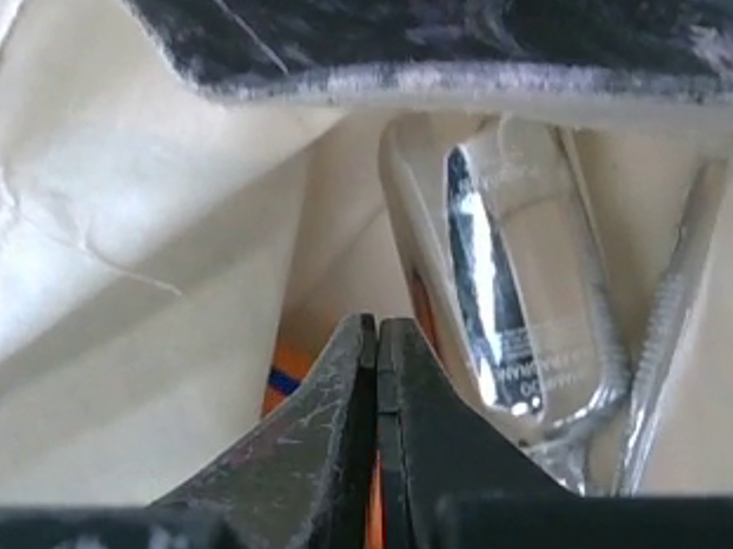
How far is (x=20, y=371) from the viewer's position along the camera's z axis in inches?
10.08

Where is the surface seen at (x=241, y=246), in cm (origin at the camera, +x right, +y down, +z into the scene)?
(-3.9, -0.9, 28.9)

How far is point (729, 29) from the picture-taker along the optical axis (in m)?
0.322

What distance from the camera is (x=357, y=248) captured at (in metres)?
0.399

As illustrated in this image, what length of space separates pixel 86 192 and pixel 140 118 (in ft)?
0.079

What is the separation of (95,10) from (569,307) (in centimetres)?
19.7

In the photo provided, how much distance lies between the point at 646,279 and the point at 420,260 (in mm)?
85

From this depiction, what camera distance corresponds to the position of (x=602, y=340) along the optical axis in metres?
0.328

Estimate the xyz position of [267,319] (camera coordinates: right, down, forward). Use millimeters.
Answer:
(-32, 14, 305)

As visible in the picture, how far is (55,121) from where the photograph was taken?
0.222 m

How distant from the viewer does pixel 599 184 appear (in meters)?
0.338

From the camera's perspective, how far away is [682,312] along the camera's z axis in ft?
1.122

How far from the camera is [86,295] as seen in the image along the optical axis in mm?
252

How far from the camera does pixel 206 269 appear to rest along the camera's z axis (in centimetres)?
28.1

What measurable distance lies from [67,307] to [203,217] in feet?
0.142

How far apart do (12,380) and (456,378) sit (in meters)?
0.150

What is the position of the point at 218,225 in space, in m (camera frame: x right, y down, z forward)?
(-0.043, -0.015, 0.269)
